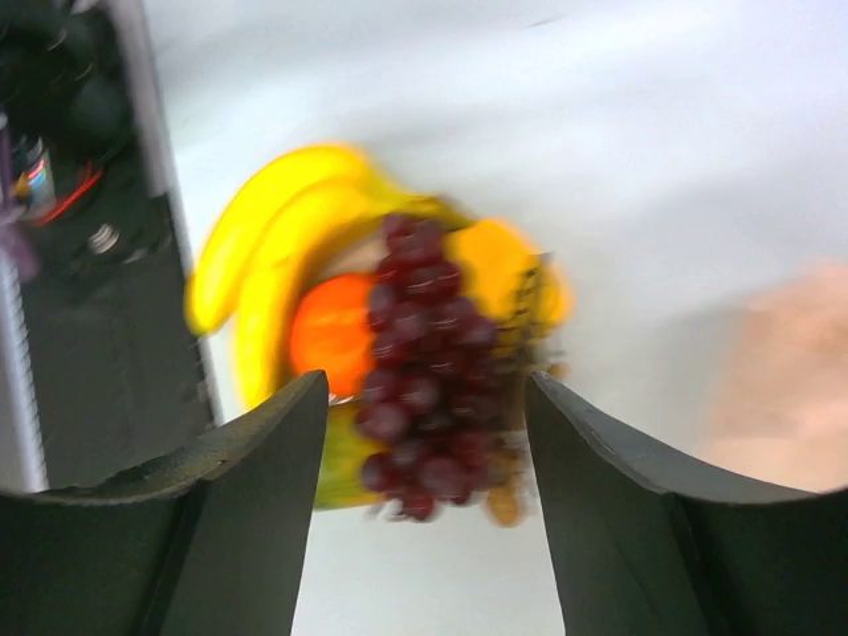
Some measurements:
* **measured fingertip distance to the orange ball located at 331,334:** 17.5 cm.
